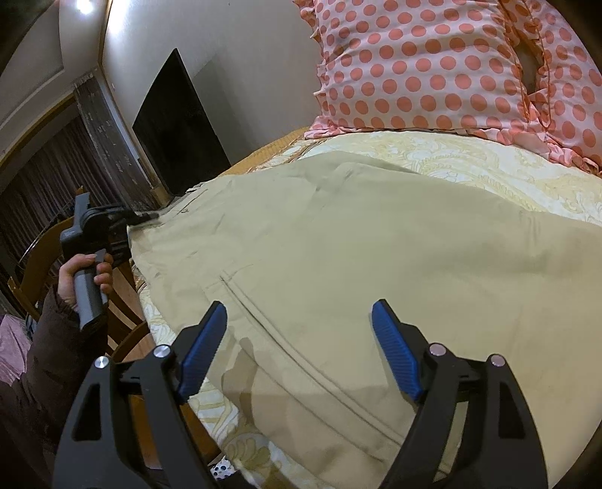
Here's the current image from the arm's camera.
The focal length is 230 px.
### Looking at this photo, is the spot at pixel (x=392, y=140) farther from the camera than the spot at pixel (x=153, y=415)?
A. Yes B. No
A

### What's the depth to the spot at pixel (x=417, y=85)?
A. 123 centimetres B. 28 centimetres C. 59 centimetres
B

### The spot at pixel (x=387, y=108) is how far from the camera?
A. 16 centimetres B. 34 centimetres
B

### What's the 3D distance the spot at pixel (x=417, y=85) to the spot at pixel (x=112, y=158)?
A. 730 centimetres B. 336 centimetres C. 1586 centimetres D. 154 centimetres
B

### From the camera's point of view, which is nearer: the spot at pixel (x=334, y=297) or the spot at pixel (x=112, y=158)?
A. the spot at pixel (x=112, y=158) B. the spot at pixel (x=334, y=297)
B

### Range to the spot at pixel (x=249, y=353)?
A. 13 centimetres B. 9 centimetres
A

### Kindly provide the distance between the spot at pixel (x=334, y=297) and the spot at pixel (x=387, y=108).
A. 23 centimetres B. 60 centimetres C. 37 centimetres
C

